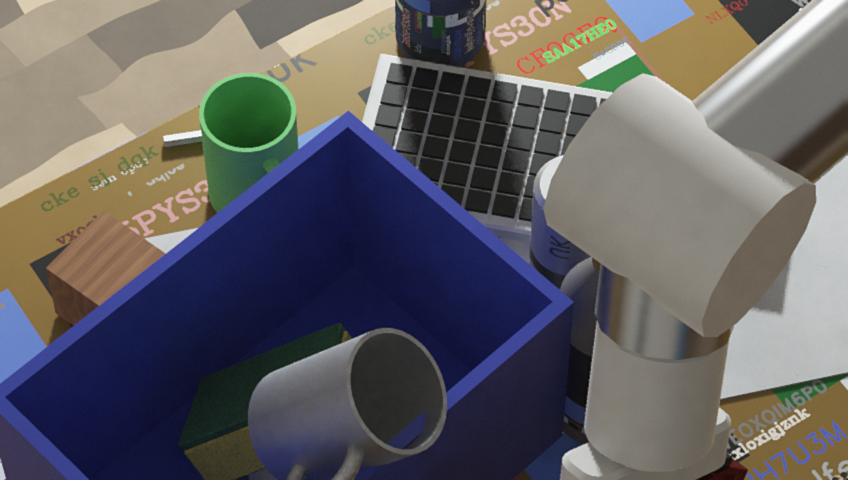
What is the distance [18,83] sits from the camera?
2.781m

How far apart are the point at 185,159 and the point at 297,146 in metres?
0.106

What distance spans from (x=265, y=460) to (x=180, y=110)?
1.148 metres

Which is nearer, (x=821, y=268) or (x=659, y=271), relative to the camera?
(x=659, y=271)

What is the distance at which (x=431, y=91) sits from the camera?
1.963 meters

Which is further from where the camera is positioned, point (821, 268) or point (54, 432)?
point (821, 268)

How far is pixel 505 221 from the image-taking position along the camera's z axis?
190.7cm

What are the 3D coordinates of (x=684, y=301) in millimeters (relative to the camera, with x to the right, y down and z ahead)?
(128, 30, 1363)

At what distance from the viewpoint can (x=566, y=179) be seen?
137.8 cm

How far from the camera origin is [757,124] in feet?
4.508

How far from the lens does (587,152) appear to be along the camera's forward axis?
1.371 m

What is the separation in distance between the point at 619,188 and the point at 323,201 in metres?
0.467

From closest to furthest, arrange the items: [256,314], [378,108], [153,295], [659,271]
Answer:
[659,271], [153,295], [256,314], [378,108]

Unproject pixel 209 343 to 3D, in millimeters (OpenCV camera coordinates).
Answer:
(-140, 68, 1811)

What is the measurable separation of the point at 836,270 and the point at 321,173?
377mm

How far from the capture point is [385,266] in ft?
6.092

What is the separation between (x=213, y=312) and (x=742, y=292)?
0.495m

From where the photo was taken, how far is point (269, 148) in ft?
6.058

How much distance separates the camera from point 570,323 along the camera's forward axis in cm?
170.9

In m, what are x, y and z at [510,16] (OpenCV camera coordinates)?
(0.063, -0.163, 2.022)

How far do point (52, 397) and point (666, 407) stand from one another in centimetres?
44.7

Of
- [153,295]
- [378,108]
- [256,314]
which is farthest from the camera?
[378,108]

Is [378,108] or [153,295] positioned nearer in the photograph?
[153,295]
